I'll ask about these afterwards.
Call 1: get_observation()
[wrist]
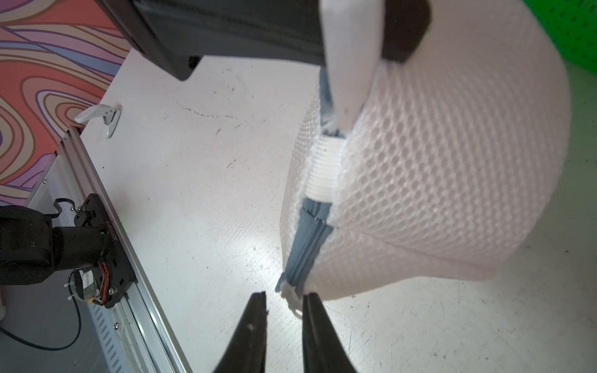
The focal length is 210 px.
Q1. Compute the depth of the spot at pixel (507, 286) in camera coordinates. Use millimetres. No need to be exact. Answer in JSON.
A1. {"estimate_mm": 171}

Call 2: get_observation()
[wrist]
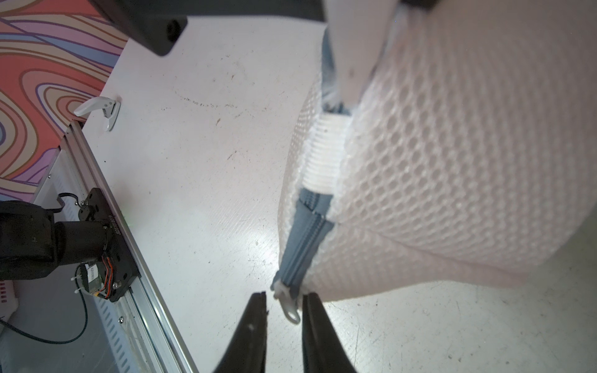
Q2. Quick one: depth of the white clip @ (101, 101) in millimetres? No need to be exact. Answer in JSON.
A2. {"estimate_mm": 384}

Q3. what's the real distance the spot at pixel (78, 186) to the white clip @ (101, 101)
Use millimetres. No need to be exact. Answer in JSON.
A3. {"estimate_mm": 181}

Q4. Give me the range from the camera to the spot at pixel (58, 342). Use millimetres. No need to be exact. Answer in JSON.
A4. {"estimate_mm": 389}

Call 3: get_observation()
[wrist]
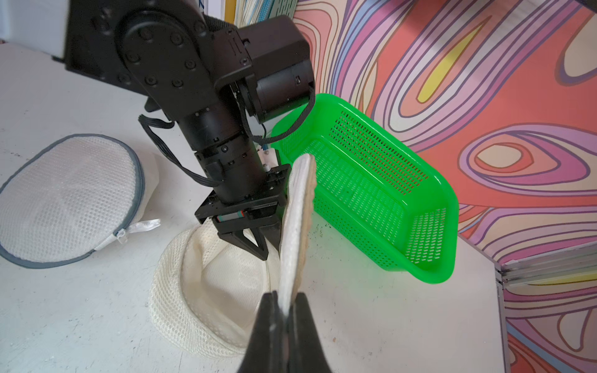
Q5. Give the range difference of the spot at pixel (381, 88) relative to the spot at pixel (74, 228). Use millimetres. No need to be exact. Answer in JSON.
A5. {"estimate_mm": 256}

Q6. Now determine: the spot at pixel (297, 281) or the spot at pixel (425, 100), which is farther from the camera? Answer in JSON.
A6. {"estimate": "spot at pixel (425, 100)"}

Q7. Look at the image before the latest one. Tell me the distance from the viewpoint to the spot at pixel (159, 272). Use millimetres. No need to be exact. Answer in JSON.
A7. {"estimate_mm": 312}

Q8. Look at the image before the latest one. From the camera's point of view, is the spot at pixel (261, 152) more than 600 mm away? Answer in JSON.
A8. {"estimate": false}

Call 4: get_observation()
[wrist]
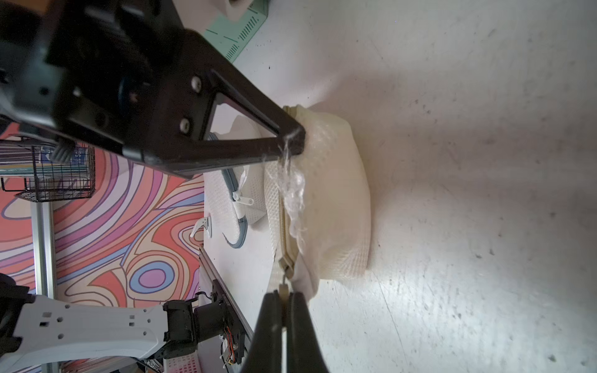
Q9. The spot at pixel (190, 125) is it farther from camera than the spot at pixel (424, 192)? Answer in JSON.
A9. {"estimate": false}

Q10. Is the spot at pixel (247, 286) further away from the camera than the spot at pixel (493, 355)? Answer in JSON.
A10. {"estimate": true}

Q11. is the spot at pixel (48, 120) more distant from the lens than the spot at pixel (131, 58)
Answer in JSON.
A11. {"estimate": false}

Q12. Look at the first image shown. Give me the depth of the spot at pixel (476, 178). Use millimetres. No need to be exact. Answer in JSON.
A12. {"estimate_mm": 67}

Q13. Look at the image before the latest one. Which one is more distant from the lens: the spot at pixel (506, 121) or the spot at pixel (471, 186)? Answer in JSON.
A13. {"estimate": "spot at pixel (471, 186)"}

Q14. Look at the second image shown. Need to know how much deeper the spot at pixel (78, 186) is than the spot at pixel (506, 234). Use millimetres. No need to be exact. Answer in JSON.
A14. {"estimate_mm": 371}

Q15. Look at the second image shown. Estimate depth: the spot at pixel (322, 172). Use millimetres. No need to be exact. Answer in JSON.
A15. {"estimate_mm": 67}

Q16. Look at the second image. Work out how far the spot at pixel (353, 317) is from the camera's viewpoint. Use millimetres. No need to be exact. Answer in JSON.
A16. {"estimate_mm": 200}

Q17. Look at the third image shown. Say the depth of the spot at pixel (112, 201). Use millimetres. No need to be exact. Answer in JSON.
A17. {"estimate_mm": 243}

